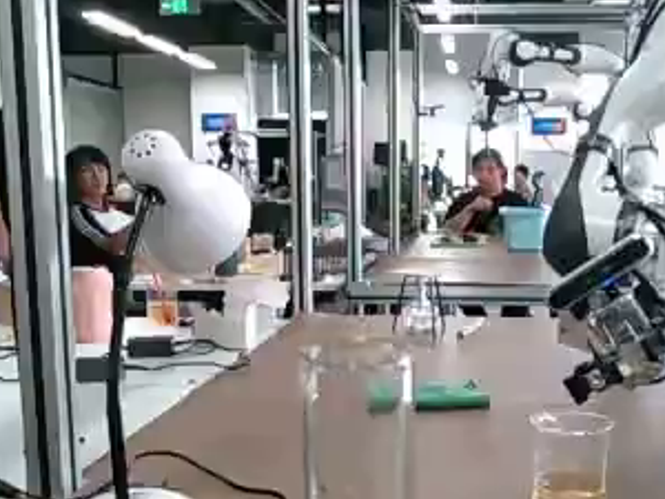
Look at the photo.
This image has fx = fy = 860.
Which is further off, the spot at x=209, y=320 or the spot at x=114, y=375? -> the spot at x=209, y=320
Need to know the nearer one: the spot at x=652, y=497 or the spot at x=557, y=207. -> the spot at x=652, y=497
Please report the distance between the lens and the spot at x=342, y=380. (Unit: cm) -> 14.3 cm
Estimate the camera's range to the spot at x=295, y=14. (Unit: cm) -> 210.5 cm
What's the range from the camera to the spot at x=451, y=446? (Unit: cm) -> 100.9 cm
